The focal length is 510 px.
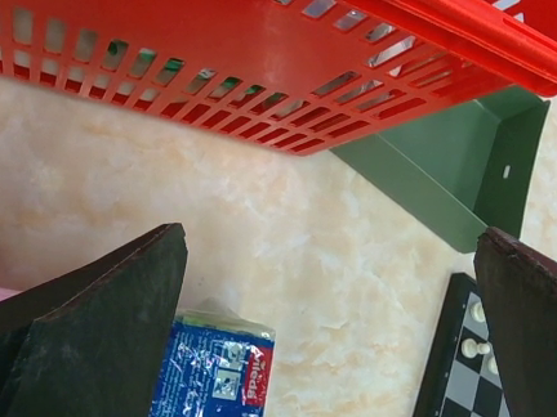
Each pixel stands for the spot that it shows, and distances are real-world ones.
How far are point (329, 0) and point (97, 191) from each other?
8.32 inches

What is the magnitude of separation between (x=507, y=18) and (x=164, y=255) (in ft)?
0.52

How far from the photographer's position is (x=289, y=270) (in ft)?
1.29

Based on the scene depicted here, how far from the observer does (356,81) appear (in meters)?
0.27

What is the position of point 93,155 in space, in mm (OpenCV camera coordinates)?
(-124, -36, 347)

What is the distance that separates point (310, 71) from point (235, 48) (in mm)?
41

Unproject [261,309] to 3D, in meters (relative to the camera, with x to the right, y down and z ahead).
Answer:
(-0.012, 0.074, 0.377)

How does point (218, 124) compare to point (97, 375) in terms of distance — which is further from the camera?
point (218, 124)

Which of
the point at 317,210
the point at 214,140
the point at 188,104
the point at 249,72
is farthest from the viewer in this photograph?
the point at 317,210

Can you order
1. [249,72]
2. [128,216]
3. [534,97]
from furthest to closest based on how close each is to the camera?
[534,97], [128,216], [249,72]

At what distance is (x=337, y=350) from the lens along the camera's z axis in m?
0.40

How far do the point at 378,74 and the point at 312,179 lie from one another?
0.580ft

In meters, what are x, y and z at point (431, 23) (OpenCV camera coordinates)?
(0.059, -0.072, 0.188)

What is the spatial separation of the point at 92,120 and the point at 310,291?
0.663 ft

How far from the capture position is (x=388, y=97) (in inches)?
11.33

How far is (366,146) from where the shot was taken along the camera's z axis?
0.40 metres

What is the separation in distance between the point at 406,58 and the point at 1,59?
9.20 inches

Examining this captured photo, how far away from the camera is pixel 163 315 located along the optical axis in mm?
136

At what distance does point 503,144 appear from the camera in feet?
1.70

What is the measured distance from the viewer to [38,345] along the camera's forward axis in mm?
81

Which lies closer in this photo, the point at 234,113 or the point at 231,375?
the point at 231,375

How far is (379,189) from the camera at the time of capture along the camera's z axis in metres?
0.45

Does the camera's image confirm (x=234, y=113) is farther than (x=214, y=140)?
No
